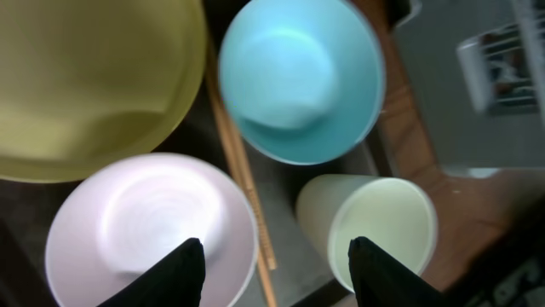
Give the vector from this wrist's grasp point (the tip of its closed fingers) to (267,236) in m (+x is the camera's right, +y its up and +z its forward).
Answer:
(-0.005, -0.036, 0.140)

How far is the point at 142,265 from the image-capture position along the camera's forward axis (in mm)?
207

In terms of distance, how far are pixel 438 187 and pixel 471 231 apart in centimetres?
7.4

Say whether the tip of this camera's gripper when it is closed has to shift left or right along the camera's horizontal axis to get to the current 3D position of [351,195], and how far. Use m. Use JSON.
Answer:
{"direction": "right", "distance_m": 0.046}

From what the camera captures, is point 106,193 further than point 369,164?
No

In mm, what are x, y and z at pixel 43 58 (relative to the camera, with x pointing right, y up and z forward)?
(-153, 63, 181)

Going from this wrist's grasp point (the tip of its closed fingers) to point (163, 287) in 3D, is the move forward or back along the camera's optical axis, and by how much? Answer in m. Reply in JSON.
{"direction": "back", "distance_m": 0.031}

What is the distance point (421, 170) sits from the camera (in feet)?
0.920

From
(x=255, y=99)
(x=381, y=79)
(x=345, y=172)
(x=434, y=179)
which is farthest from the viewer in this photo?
(x=434, y=179)

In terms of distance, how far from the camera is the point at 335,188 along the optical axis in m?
0.187

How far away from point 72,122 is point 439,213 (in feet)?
1.120

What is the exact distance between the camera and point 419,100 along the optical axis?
10.51 inches

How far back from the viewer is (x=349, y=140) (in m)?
0.199

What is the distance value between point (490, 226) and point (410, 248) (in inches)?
7.94

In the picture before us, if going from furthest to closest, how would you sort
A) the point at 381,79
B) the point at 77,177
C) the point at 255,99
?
the point at 255,99
the point at 381,79
the point at 77,177

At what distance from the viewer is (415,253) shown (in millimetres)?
185

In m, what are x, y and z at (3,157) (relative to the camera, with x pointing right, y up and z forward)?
(-0.176, -0.002, 0.178)

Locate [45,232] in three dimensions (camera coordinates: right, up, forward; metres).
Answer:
(-0.158, -0.054, 0.188)

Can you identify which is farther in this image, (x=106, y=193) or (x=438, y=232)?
(x=438, y=232)

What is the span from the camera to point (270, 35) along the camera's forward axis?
0.216 metres

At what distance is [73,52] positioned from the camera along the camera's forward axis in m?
0.186

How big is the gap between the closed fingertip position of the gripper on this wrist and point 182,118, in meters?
0.127

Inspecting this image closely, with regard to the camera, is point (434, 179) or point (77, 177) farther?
point (434, 179)

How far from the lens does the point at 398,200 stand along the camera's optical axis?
18.7 cm

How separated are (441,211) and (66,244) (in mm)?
328

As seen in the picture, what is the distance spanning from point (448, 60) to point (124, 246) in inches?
11.51

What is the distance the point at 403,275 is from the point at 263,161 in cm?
17.1
